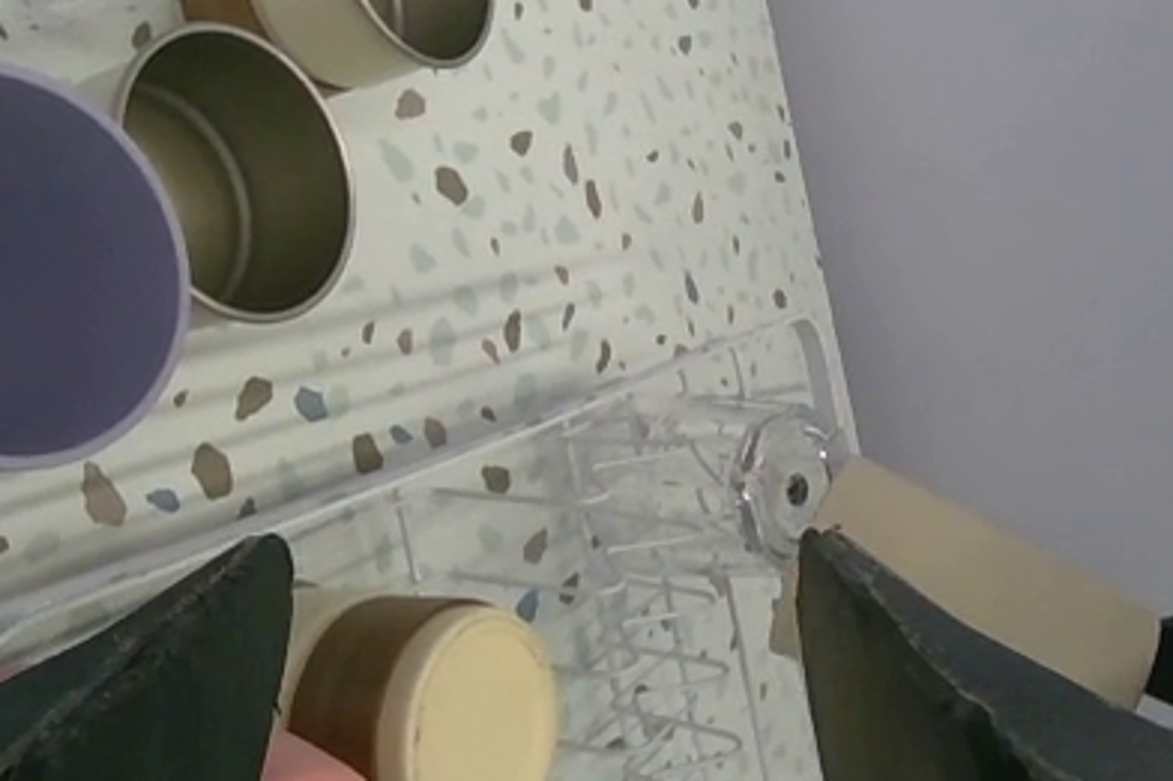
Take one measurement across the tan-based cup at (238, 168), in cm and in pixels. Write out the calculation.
Real span ≈ 7.7 cm
Edges: (176, 32), (303, 310)
Apparent span = √((303 - 176)² + (310 - 32)²) = 306 px
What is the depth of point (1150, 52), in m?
0.766
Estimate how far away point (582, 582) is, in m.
0.543
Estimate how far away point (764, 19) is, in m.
0.826
